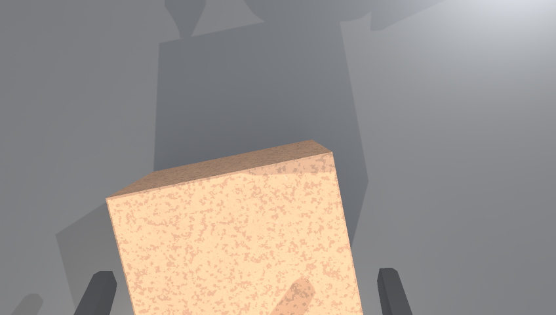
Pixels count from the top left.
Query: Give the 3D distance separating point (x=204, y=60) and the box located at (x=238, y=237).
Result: ~9.9 centimetres
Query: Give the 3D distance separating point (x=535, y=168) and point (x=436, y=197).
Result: ~5.3 centimetres
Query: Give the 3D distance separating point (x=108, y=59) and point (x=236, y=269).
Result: ~12.4 centimetres
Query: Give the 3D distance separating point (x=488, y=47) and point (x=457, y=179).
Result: ~6.7 centimetres
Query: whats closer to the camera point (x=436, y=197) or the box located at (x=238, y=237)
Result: The box located at (x=238, y=237)
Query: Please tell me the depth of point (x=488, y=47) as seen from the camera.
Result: ~22.3 centimetres
